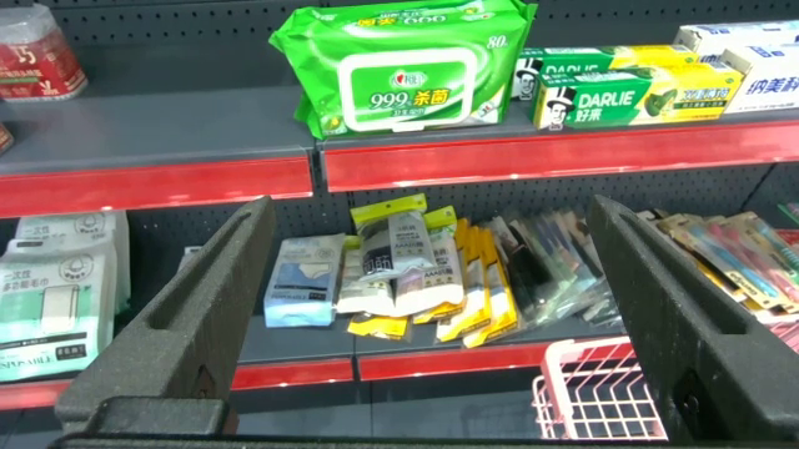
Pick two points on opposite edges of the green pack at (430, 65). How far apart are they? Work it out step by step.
Real size ≈ 18.1 cm
Opposite edges: (295, 74), (515, 60)
Size in pixels = √((515 - 295)² + (74 - 60)²) = 220 px
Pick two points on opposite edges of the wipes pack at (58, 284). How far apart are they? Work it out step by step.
Real size ≈ 21.7 cm
Opposite edges: (58, 237), (58, 372)
Size in pixels = 372 - 237 = 135 px
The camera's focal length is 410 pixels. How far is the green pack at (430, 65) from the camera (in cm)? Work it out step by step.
Distance = focal length × real size / size in pixels = 410 × 18.1 / 220 = 33.7 cm
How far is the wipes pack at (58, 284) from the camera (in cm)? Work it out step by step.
Distance = focal length × real size / size in pixels = 410 × 21.7 / 135 = 65.9 cm
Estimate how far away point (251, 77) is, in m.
0.49
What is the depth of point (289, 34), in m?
0.32
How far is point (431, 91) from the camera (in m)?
0.34
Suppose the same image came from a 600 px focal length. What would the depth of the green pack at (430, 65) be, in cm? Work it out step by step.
Distance = focal length × real size / size in pixels = 600 × 18.1 / 220 = 49.4 cm
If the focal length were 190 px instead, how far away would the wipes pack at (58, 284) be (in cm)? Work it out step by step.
Distance = focal length × real size / size in pixels = 190 × 21.7 / 135 = 30.5 cm
